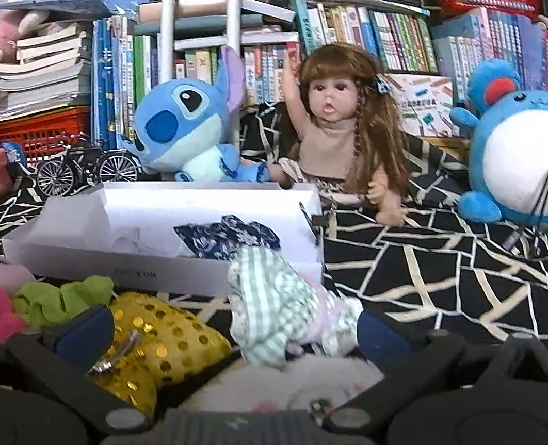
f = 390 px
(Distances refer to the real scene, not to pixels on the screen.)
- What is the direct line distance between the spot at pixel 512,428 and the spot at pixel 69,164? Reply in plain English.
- The distance of the spot at pixel 512,428 from the spot at pixel 69,164 is about 0.652 metres.
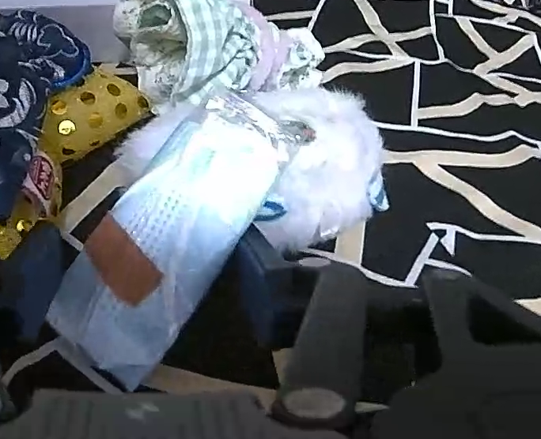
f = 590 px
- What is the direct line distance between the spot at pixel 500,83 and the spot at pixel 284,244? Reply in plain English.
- The distance of the spot at pixel 500,83 from the spot at pixel 284,244 is about 0.194 metres.
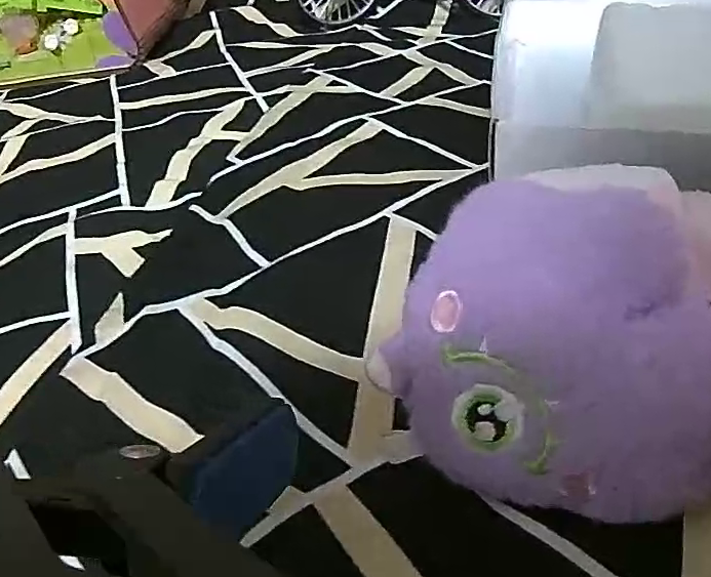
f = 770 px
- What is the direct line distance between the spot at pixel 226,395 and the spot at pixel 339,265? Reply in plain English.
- The distance of the spot at pixel 226,395 from the spot at pixel 339,265 is about 0.065 metres.
